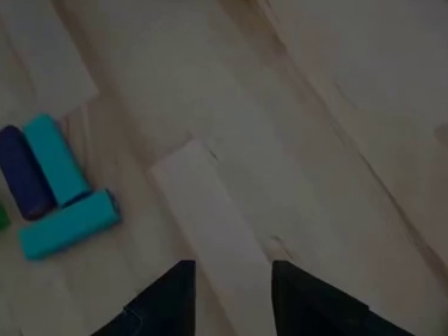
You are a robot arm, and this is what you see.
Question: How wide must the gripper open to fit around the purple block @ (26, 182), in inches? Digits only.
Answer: 1.1

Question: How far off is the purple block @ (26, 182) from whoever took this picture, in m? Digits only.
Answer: 0.294

